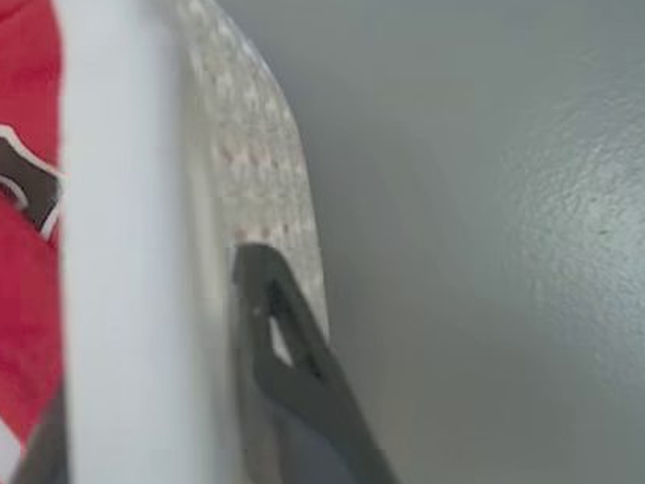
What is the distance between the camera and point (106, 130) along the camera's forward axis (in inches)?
2.70

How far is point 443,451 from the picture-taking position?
0.700ft

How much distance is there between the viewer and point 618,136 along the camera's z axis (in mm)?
203

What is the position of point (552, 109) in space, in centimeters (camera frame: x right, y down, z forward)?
(5.7, -3.3, 20.6)

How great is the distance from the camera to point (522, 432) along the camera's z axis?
21.0 cm

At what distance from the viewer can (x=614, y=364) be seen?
0.205 metres

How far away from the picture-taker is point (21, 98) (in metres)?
0.165

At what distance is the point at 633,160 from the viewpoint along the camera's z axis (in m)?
0.203

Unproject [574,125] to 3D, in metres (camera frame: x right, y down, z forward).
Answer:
(0.061, -0.029, 0.205)

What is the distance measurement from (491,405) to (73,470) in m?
0.161

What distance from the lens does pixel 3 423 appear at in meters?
0.152

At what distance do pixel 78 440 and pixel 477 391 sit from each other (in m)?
0.160

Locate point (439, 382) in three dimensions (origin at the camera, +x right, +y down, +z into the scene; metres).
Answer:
(0.029, 0.037, 0.213)

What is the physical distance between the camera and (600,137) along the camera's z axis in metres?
0.204
